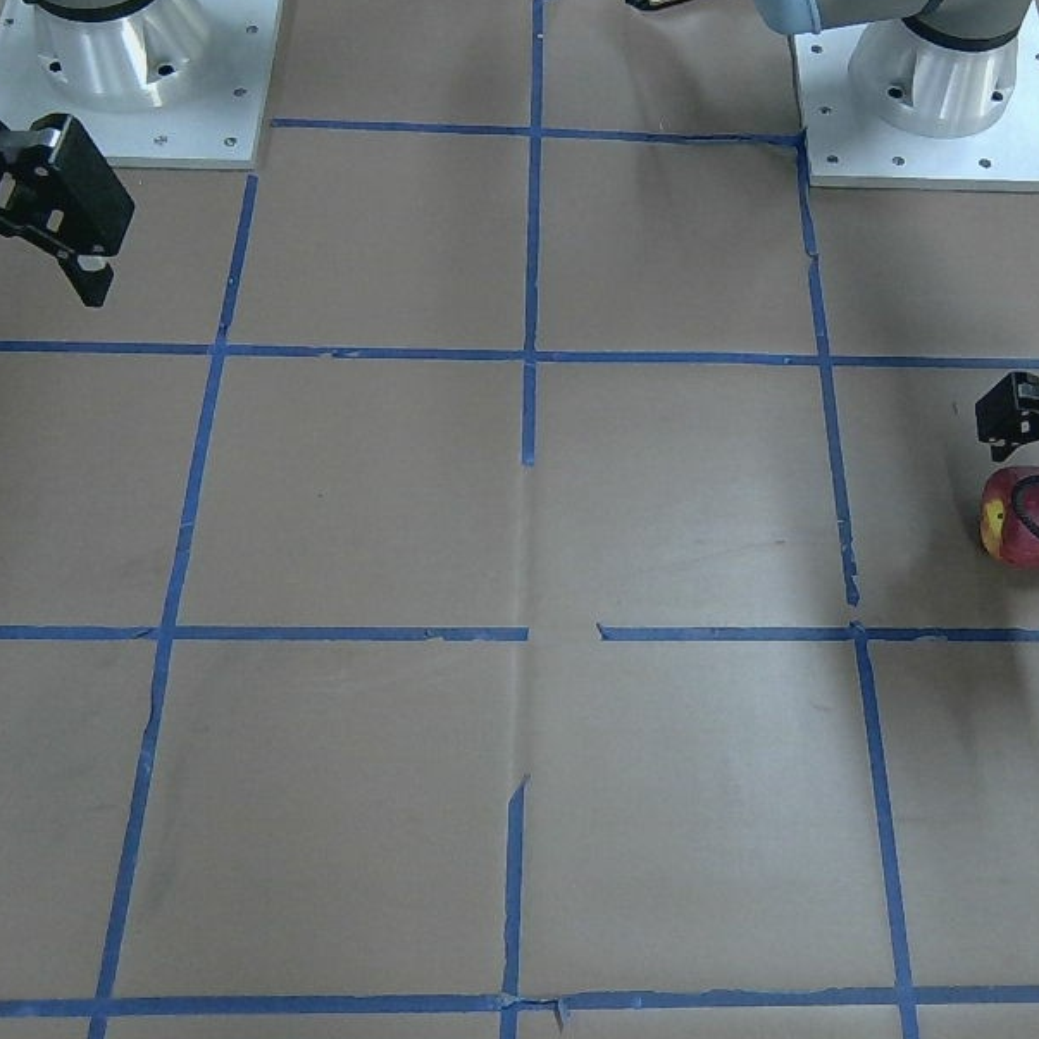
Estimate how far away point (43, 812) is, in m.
0.775
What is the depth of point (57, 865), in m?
0.764
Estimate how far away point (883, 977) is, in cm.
74.9
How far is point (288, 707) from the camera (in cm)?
82.2
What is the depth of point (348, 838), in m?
0.776
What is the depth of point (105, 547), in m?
0.871
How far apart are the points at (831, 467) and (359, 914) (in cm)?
46.6
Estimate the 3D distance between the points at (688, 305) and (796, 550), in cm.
23.5
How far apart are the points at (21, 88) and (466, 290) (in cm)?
45.4
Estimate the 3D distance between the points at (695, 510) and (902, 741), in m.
0.222
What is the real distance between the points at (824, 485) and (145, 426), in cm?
52.5
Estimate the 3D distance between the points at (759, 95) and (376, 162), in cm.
36.2
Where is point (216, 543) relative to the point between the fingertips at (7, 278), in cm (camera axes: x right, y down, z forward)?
-0.5, 14.8, 30.7
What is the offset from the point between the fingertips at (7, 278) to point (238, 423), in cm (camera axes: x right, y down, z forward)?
-0.6, 5.9, 36.3
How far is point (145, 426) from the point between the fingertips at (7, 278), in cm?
36.7
